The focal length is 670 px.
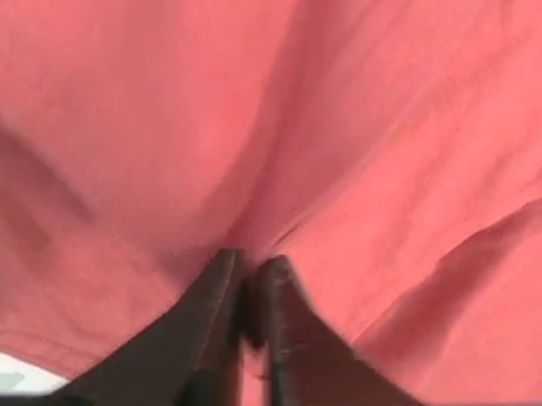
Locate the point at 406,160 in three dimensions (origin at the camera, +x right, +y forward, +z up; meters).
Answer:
(0.048, 0.234, 0.015)

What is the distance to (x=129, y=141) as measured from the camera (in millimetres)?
199

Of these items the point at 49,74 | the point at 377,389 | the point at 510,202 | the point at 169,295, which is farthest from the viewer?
the point at 510,202

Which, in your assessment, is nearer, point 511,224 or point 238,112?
point 238,112

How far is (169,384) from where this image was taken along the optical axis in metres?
0.08

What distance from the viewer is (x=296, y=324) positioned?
0.10 meters

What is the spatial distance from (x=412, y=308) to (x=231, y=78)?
11.6 cm

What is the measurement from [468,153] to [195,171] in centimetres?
10.2

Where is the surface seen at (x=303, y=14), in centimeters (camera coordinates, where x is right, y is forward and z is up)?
(1.0, 20.0, 5.7)

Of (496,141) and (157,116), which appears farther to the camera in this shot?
(496,141)

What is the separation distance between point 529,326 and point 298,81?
157mm

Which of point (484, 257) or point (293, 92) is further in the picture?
point (484, 257)

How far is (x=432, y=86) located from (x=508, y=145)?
1.63 inches

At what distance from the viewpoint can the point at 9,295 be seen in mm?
209

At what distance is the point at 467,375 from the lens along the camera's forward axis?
28.2cm

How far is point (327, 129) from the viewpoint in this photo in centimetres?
20.2

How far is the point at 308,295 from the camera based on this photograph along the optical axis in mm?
245

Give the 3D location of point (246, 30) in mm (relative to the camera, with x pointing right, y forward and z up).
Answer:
(-7, 200, 52)

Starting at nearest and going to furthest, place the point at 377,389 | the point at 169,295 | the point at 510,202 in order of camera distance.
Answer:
1. the point at 377,389
2. the point at 169,295
3. the point at 510,202

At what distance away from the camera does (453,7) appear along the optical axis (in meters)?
0.20

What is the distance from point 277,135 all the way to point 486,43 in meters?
0.08

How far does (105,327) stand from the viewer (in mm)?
222

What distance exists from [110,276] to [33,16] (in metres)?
0.08
